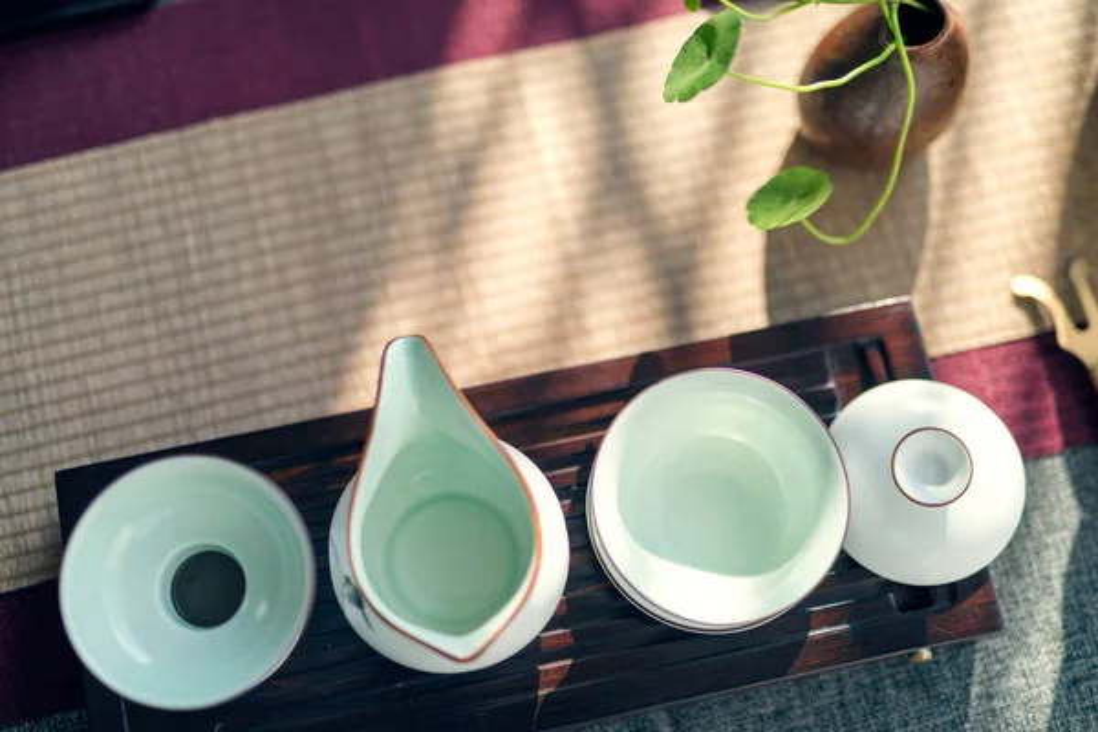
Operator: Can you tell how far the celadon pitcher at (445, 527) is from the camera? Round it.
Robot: 54 cm.
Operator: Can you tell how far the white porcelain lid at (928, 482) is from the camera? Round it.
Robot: 53 cm.
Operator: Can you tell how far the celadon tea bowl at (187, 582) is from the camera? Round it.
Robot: 55 cm.
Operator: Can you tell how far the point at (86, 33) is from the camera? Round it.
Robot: 77 cm.
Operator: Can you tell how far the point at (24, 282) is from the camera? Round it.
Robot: 73 cm.
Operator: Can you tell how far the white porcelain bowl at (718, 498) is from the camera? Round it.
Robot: 56 cm.
